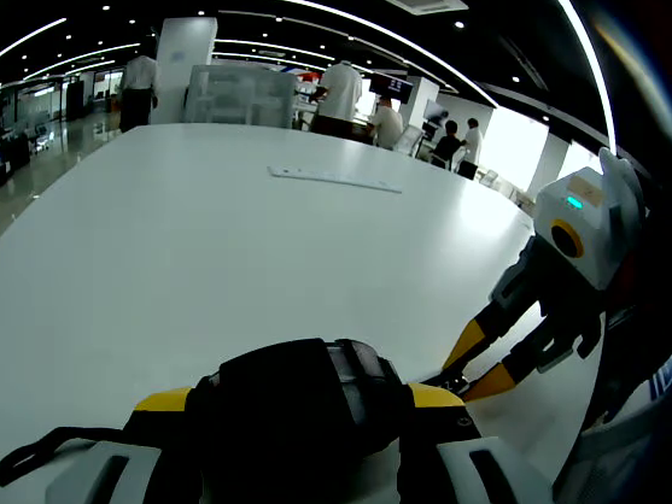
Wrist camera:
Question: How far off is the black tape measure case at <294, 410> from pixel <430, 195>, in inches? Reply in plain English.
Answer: It's about 22.5 inches.

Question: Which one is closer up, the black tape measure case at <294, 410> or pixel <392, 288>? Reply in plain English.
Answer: Looks like the black tape measure case at <294, 410>.

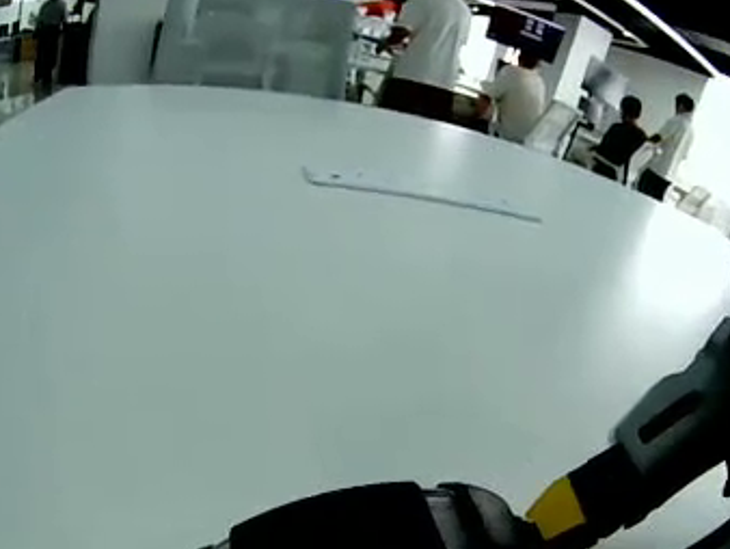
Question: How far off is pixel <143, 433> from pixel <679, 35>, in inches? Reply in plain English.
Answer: It's about 248.3 inches.

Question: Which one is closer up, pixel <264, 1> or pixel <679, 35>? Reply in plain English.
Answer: Looks like pixel <264, 1>.

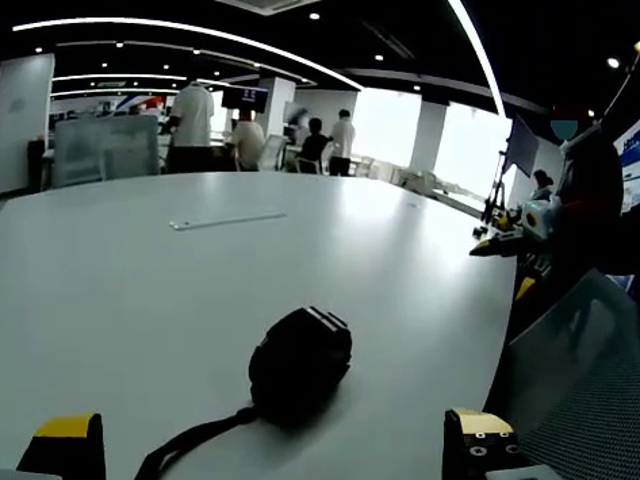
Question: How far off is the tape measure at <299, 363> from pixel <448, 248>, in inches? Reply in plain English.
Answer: It's about 26.0 inches.

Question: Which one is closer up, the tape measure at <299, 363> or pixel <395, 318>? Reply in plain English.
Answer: Looks like the tape measure at <299, 363>.

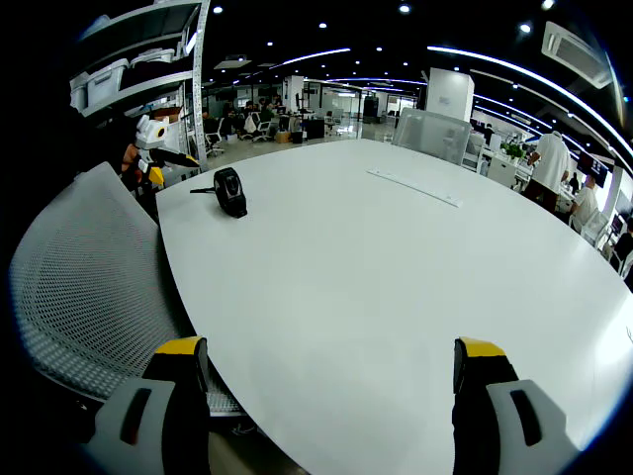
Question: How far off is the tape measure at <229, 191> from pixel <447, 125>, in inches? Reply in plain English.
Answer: It's about 45.2 inches.

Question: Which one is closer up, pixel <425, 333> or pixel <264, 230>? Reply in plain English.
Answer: Looks like pixel <425, 333>.

